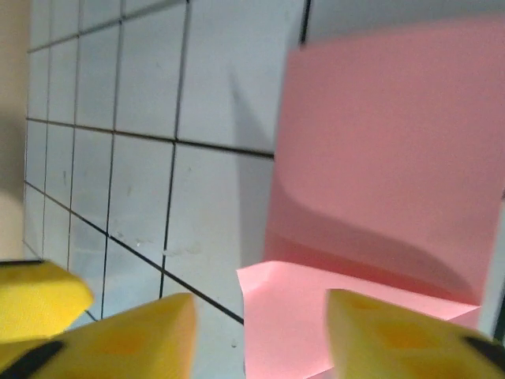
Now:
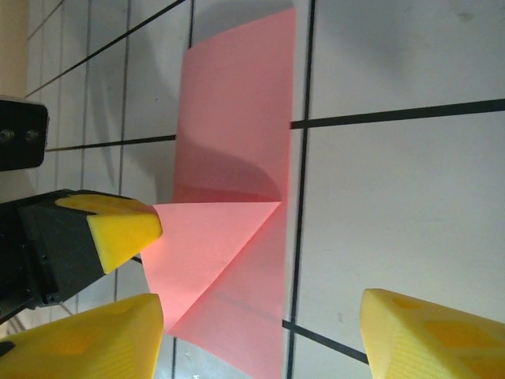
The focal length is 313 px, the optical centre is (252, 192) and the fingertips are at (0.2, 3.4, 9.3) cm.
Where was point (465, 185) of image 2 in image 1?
out of view
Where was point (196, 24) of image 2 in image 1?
[316, 7]
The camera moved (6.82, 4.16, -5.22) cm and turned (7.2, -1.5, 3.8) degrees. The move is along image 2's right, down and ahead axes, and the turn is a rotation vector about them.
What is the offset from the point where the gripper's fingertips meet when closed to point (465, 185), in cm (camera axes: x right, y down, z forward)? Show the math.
In image 1: out of view, so can't triangulate
Estimated depth ≈ 10.6 cm
Right of the camera = (x - centre x) · depth / focal length = (465 - 252) · 10.6 / 313 = 7.2 cm
Down from the camera = (y - centre y) · depth / focal length = (185 - 192) · 10.6 / 313 = -0.2 cm
Offset = (right, down, depth) - fingertips = (7.2, -0.2, 10.6) - (0.2, 3.4, 9.3) = (7.0, -3.6, 1.3) cm
Would closing now pinch that exact spot? no
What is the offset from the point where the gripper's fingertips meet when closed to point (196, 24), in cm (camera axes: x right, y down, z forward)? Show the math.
In image 1: (316, 7)
Lens distortion: small
With the camera's turn undone = (316, 7) rotated by (-7.2, 1.5, -3.8) degrees = (310, 52)
Disparity in x = 310 - 196 = 114 px
Pixels from centre = 310 - 252 = 58 px
Depth = (focal length · move right - pixels from centre · move ahead) / disparity = (313 · 6.82 - 58 · (-5.22)) / 114 = (2134.66 - (-302.76)) / 114 = 2437.42 / 114 = 21.4 cm
Right of the camera ≈ -3.9 cm
Down from the camera ≈ -11.7 cm
Offset = (right, down, depth) - fingertips = (-3.9, -11.7, 21.4) - (0.2, 3.4, 9.3) = (-4.1, -15.1, 12.1) cm
Would closing now pinch that exact spot? no
